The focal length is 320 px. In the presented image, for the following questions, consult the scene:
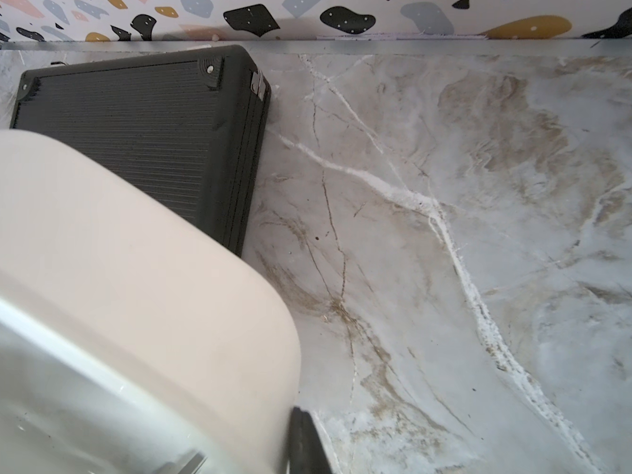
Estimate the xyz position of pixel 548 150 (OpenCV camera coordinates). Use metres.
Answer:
(0.155, -0.054, 0.237)

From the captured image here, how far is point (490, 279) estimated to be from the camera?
0.767 feet

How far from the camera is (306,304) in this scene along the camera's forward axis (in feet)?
0.87

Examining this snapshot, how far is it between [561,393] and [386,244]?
0.14 meters

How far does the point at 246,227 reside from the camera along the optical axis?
286mm

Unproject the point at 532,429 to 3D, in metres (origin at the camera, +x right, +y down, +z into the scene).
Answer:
(0.134, 0.113, 0.214)

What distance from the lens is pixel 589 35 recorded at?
261 millimetres

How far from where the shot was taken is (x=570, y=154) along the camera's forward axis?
0.23 m

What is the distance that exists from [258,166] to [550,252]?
0.23m

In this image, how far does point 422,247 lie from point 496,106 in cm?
10.8

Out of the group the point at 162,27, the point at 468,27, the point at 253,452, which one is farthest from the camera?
the point at 162,27

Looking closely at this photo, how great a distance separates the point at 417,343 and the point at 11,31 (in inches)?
27.68

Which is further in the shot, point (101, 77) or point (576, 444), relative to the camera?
point (101, 77)

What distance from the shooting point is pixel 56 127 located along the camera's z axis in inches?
11.95

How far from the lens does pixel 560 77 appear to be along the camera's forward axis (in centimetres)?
24.3

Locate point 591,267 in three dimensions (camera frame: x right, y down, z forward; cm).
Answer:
(17.0, 1.8, 22.0)

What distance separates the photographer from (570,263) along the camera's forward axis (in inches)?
8.80

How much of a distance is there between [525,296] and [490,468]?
0.11m

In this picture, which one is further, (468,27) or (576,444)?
(468,27)

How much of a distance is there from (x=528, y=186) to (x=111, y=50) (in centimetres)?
49.8

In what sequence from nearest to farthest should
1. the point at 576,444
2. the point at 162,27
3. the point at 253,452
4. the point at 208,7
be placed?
the point at 253,452
the point at 576,444
the point at 208,7
the point at 162,27

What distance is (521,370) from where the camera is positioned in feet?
0.72
